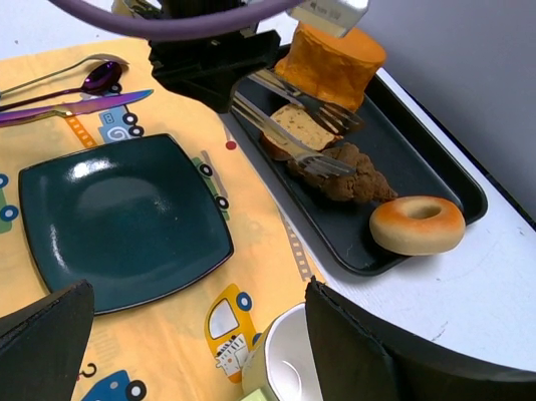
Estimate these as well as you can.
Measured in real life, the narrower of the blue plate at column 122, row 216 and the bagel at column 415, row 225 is the bagel.
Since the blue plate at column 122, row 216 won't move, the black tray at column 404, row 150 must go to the left in the image to meet it.
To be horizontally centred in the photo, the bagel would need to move left.
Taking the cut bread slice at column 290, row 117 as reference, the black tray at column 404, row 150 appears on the right side in the photo.
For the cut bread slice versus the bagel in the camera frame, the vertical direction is up.
